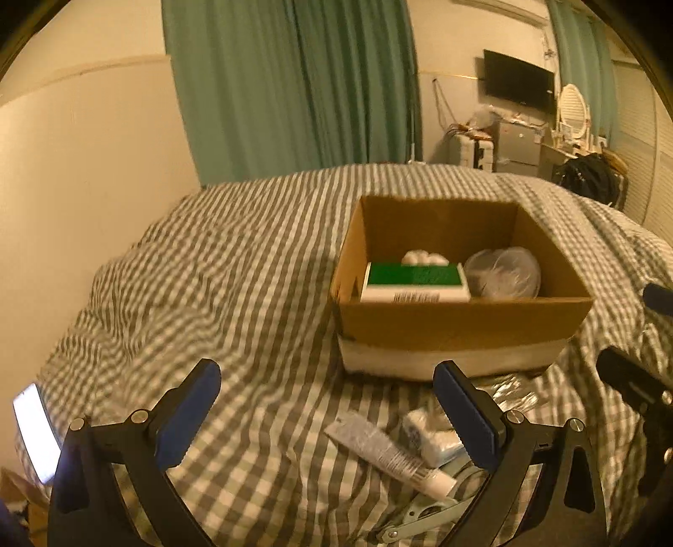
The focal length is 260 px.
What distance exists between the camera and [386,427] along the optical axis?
194 mm

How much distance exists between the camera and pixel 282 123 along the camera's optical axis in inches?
54.49

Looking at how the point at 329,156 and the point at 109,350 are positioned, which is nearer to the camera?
the point at 109,350

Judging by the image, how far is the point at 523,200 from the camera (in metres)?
0.408

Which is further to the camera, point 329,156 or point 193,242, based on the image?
point 329,156

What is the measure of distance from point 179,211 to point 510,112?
2.457 meters

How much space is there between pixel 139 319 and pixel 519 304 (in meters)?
0.427

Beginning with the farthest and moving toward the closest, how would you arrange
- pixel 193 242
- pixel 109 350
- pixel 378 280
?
pixel 193 242
pixel 109 350
pixel 378 280

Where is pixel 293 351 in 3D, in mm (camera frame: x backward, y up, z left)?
(-253, -63, 33)

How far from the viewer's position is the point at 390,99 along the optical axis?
174.3 cm

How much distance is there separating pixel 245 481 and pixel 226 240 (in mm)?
388

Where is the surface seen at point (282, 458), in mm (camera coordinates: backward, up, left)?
(-158, -124, 32)

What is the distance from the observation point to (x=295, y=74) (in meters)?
1.522

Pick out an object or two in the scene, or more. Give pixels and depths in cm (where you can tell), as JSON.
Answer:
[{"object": "clear jar", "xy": [503, 274]}, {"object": "cardboard box", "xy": [461, 324], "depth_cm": 15.4}, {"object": "tube", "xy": [385, 455], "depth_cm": 16.1}, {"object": "green-topped carton", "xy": [414, 281], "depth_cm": 21.0}, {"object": "checked bed", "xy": [236, 269], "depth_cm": 38.2}]

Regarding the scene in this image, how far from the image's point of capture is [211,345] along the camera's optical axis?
0.909 feet

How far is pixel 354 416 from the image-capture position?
0.675 feet

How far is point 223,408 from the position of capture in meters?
0.193

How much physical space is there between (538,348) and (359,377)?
16.4 cm
